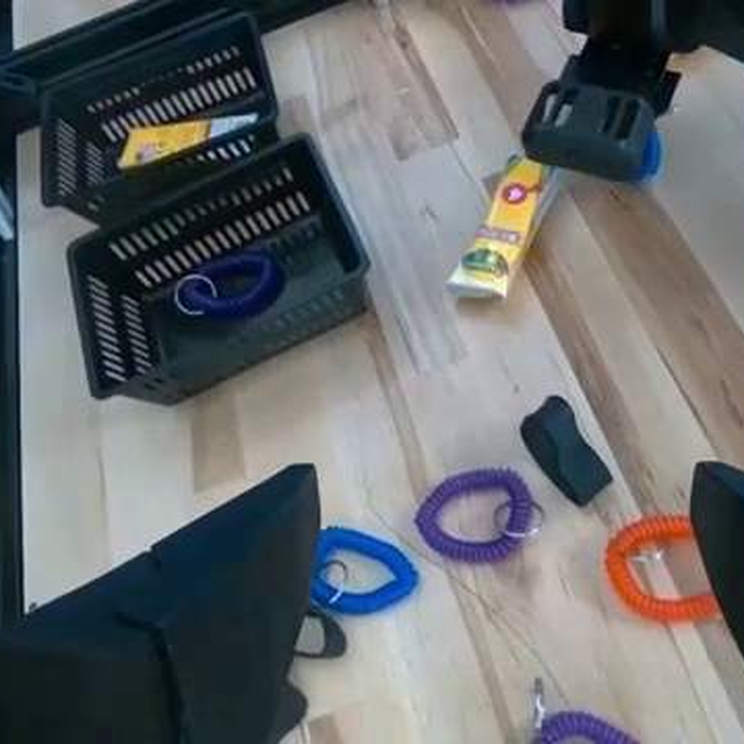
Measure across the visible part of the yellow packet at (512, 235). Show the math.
Actual size ≈ 2.8 cm
Endpoints: (485, 221), (529, 244)
Apparent size = √((529 - 485)² + (244 - 221)²) = 50 px
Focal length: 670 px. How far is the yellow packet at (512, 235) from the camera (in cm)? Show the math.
Depth = focal length × actual size / apparent size = 670 × 2.8 / 50 = 37.5 cm
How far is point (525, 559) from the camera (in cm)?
31.5
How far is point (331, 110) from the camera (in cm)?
47.3
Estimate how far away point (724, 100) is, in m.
0.41
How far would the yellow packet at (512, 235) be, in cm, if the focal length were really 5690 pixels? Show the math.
Depth = focal length × actual size / apparent size = 5690 × 2.8 / 50 = 318.6 cm
